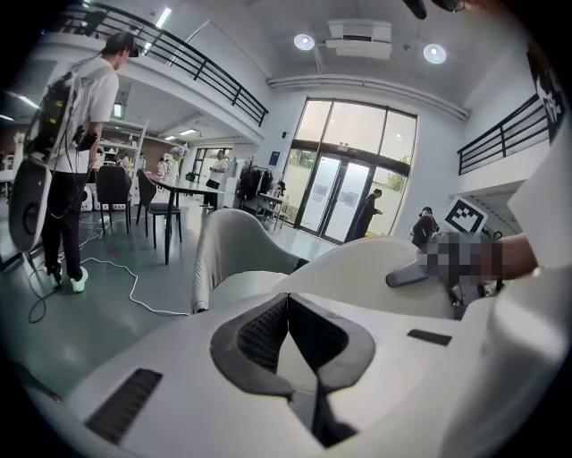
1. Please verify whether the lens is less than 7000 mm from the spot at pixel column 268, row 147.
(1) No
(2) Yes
(2) Yes
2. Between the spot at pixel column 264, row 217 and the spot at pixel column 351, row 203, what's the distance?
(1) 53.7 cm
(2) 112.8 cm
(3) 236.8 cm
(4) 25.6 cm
(3) 236.8 cm
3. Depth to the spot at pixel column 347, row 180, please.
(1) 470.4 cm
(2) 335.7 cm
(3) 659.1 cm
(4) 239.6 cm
(2) 335.7 cm
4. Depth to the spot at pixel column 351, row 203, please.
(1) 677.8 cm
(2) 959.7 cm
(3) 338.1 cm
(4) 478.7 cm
(3) 338.1 cm
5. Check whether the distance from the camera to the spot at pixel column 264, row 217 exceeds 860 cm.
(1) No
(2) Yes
(1) No
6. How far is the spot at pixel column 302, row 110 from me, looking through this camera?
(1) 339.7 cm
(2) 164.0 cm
(1) 339.7 cm
